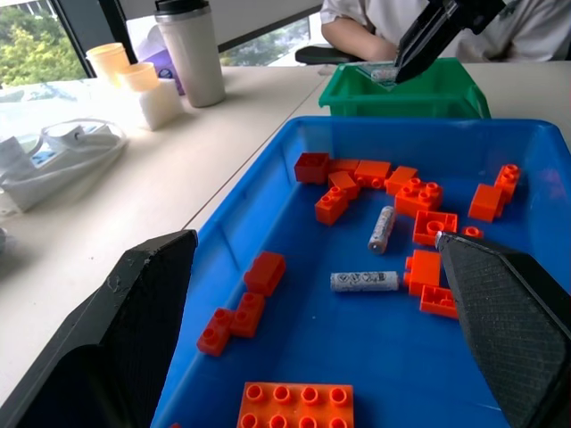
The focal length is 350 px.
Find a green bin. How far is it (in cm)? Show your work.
Location: (452, 84)
Edge pixels: (328, 85), (478, 88)
Span in pixels = √((478 − 328)² + (88 − 85)²) = 150 px
True span ≈ 16.2 cm
Distance = focal length × true span / span in pixels = 350 × 16.2 / 150 = 37.8 cm
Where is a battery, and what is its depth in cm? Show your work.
Location: (353, 281)
Edge pixels: (330, 282), (398, 281)
Span in pixels = √((398 − 330)² + (282 − 281)²) = 68 px
True span ≈ 4.6 cm
Distance = focal length × true span / span in pixels = 350 × 4.6 / 68 = 23.7 cm
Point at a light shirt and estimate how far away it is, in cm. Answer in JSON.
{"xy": [532, 28], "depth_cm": 68.5}
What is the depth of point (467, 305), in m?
0.085
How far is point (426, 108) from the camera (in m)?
0.333
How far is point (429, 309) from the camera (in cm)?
21.8
